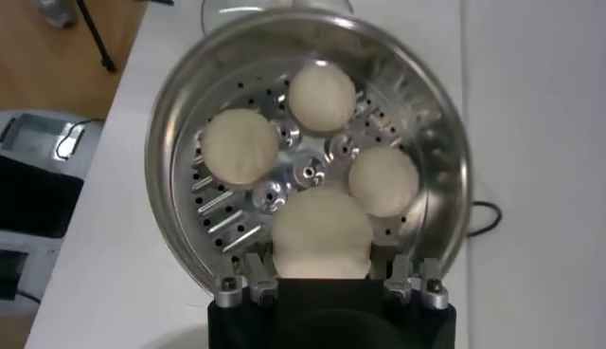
<question>Would you say point (427, 295) is behind point (146, 280), depth-wise, from the camera's view?</question>
<answer>No.</answer>
<question>Would you say point (181, 23) is behind point (16, 295), depth-wise, from the camera's view?</question>
<answer>No.</answer>
<question>Would you say point (475, 71) is behind point (296, 309), depth-wise, from the camera's view?</question>
<answer>Yes.</answer>
<question>How far back from the lens is point (185, 299), in cm?</question>
<answer>Roughly 40.5 centimetres.</answer>
<question>How far do you reckon point (185, 299) is from point (181, 23), in cm?</question>
<answer>Roughly 43.5 centimetres.</answer>
<question>need distance point (296, 309) to point (146, 280)
[cm]</question>
<answer>Roughly 34.5 centimetres.</answer>
<question>I'm wondering how far point (475, 71) is from point (427, 295). [cm]</question>
<answer>Roughly 59.4 centimetres.</answer>
